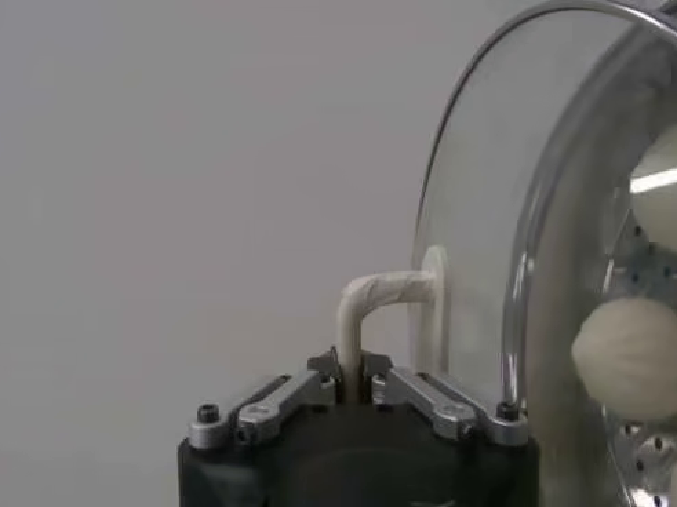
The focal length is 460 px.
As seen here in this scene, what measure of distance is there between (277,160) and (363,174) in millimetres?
103

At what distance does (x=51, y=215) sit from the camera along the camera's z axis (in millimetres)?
526

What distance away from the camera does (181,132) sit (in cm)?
54.0

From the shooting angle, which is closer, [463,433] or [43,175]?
[463,433]

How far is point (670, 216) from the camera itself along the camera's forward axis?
0.245m

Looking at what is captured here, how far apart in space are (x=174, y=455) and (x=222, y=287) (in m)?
0.198

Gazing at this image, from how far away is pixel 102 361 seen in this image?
513 millimetres

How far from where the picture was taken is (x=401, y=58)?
0.553 metres

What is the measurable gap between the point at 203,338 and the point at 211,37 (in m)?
0.366

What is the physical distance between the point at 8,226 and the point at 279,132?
34.2 centimetres

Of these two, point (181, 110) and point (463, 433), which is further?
point (181, 110)

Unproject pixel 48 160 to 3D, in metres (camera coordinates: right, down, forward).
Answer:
(-0.350, -0.112, 0.531)

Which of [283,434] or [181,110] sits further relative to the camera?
[181,110]

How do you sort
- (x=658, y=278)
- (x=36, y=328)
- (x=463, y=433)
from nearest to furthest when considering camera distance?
(x=463, y=433) < (x=658, y=278) < (x=36, y=328)

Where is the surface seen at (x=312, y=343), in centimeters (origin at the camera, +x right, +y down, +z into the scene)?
(-3.1, 10.4, 52.1)

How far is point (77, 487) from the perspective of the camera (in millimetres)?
498

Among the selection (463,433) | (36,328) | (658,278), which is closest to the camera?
(463,433)

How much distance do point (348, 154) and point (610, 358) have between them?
35.6 centimetres

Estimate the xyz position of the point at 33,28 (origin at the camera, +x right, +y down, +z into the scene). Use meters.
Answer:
(-0.378, -0.279, 0.542)

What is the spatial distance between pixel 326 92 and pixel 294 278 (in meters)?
0.227

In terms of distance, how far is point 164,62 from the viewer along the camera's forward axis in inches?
21.50

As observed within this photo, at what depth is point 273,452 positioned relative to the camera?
0.484 feet

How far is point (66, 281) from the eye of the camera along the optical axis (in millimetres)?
521
